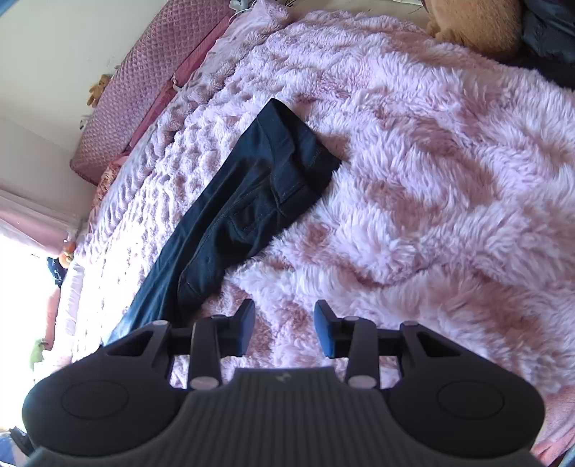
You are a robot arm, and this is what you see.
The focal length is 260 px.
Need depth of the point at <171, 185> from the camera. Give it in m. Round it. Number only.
0.60
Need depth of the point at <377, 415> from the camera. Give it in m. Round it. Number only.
0.04
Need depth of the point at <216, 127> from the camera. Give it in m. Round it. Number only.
0.54
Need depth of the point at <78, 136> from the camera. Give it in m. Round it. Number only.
1.88
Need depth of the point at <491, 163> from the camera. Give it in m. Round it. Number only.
0.15
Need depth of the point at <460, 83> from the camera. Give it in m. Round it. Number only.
0.15
